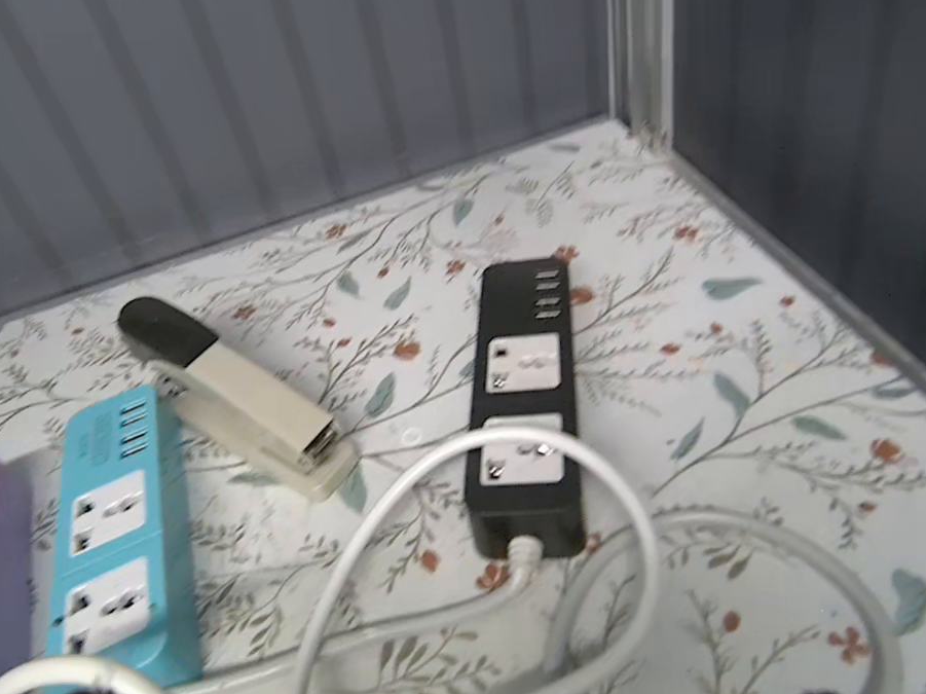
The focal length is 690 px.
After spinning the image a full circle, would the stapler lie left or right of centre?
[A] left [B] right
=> [A]
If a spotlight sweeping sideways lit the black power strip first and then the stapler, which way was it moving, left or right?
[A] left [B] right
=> [A]
